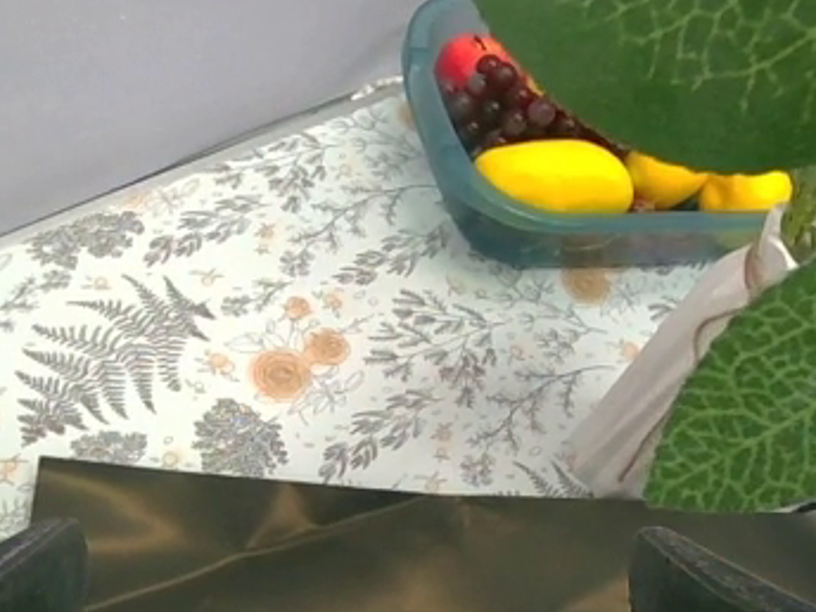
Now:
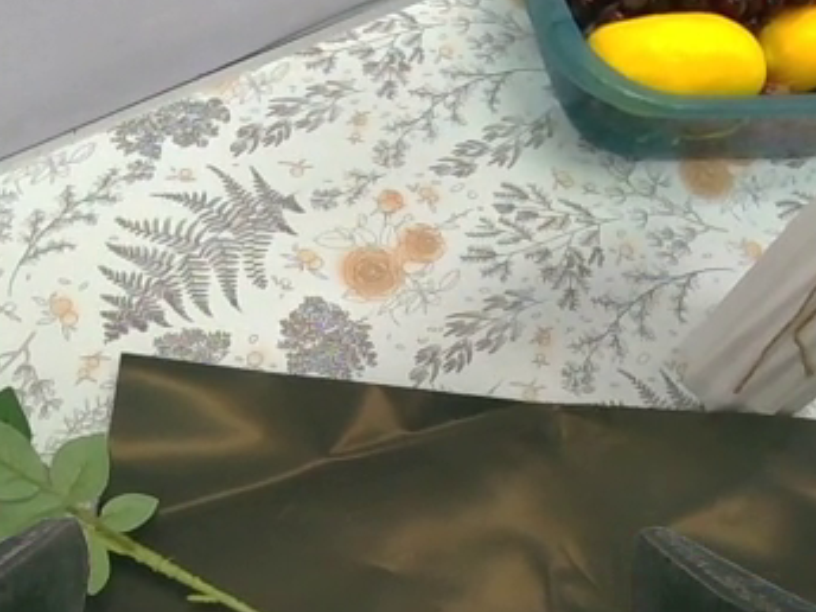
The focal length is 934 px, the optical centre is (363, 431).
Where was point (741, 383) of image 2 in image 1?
[624, 472]
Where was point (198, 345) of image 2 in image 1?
[114, 446]
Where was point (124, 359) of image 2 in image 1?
[42, 461]
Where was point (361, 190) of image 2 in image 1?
[269, 298]
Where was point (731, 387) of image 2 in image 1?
[616, 476]
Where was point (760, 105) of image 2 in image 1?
[629, 221]
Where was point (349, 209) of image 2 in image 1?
[259, 316]
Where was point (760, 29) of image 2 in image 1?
[625, 155]
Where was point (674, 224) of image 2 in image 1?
[559, 326]
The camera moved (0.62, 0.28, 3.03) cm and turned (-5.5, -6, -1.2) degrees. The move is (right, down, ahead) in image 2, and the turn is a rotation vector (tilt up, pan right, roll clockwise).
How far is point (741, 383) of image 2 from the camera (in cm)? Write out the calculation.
In image 1: (624, 472)
Lens distortion: small
Corrected for the turn = (624, 472) rotated by (5.5, 6, 1.2) degrees = (733, 389)
Disparity in x = 733 - 741 = -8 px, too small to triangulate
Estimated depth ≈ 53.7 cm
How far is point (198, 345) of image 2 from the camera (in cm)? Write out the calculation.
In image 1: (114, 446)
Lens distortion: small
Corrected for the turn = (114, 446) rotated by (5.5, 6, 1.2) degrees = (216, 353)
Disparity in x = 216 - 198 = 18 px
Pixels from centre = 216 - 363 = -147 px
Depth = (focal length × move right - pixels from centre × move ahead) / disparity = (934 × 0.62 - (-147) × 3.03) / 18 = (579.08 - (-445.41)) / 18 = 1024.49 / 18 = 56.9 cm
